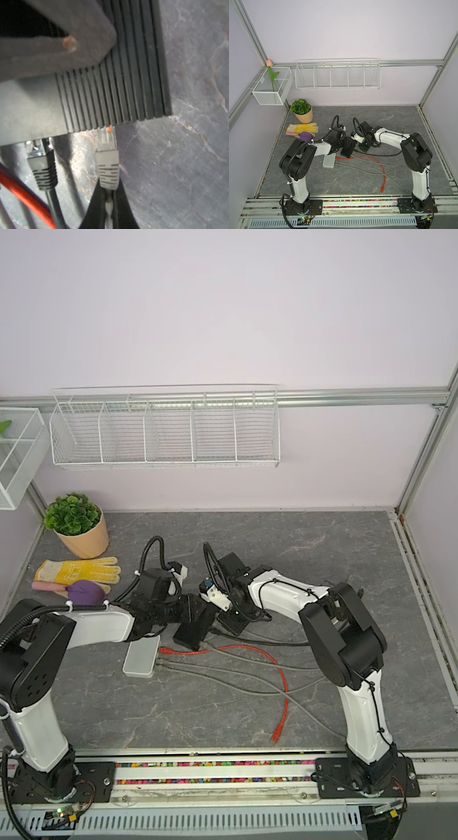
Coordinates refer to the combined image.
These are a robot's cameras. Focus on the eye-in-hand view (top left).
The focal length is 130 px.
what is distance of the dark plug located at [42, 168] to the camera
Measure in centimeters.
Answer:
7.9
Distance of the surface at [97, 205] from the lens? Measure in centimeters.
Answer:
6.9
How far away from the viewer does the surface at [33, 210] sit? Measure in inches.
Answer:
4.0
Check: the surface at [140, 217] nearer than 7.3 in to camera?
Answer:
Yes.
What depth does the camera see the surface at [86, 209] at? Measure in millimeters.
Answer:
104
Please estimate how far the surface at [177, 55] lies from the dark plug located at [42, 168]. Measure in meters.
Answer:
0.107
